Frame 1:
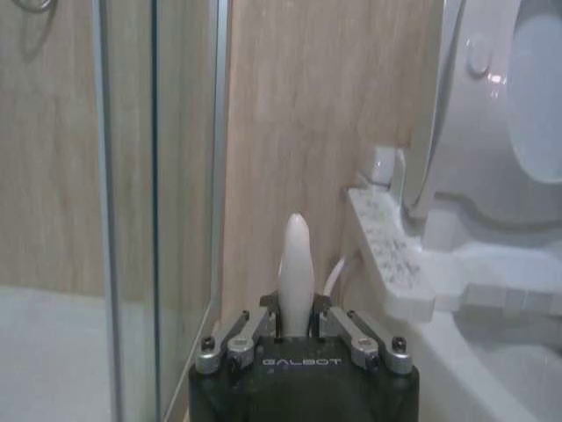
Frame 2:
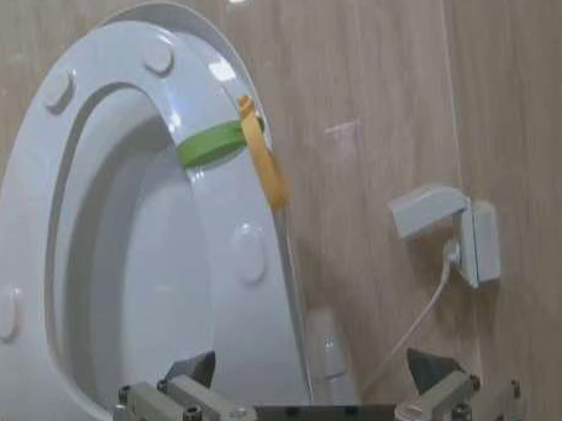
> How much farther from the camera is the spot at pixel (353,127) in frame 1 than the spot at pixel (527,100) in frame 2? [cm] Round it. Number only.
37
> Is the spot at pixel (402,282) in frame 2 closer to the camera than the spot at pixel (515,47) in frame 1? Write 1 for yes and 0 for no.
0
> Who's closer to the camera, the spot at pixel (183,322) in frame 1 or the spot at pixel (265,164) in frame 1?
spot at pixel (183,322) in frame 1
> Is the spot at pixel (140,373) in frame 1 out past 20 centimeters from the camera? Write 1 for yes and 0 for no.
1
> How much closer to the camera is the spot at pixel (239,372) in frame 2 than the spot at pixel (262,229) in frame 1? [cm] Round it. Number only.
46
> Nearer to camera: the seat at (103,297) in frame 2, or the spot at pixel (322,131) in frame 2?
seat at (103,297) in frame 2
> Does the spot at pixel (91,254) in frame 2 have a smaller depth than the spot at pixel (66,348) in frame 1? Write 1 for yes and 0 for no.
1
